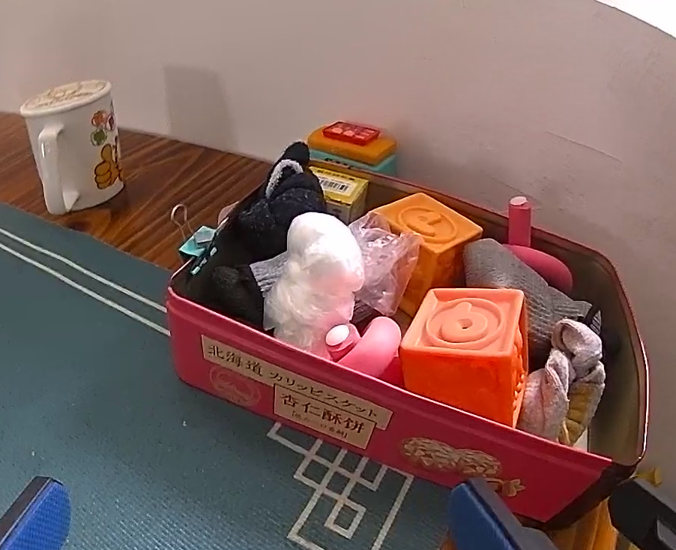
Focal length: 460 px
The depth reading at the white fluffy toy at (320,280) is 20.3 cm.
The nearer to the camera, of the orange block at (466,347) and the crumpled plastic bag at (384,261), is the orange block.
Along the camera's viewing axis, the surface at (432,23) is 31.1 cm out.
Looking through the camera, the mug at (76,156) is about 32.8 cm away.
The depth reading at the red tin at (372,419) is 18.8 cm.
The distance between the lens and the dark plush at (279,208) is 24.8 cm.
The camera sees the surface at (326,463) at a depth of 20.6 cm.
